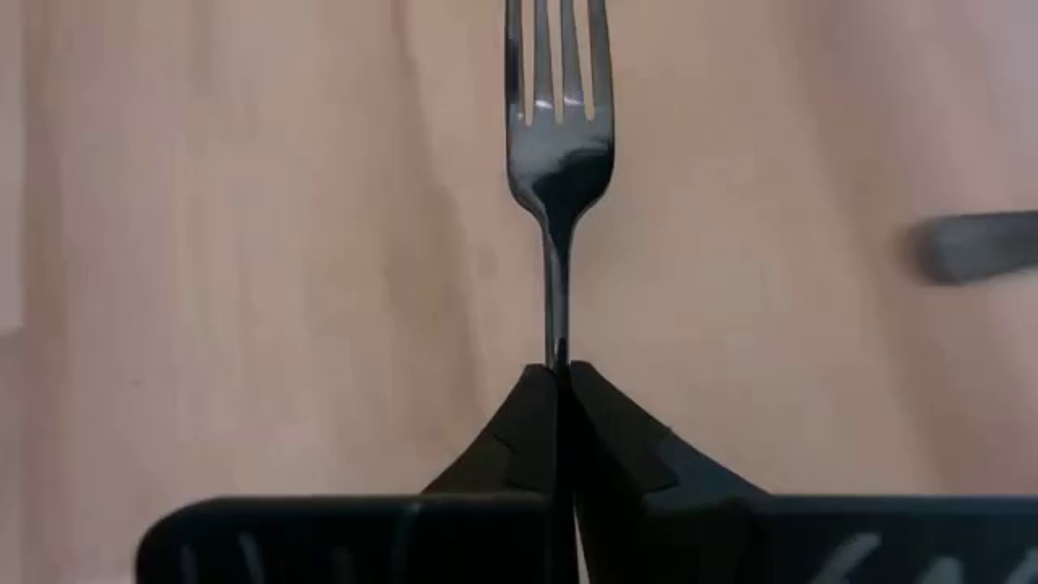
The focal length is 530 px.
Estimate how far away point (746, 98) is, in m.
0.159
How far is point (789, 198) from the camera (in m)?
0.151
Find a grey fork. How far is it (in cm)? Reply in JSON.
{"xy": [560, 151], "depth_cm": 11.0}
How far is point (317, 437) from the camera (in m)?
0.149
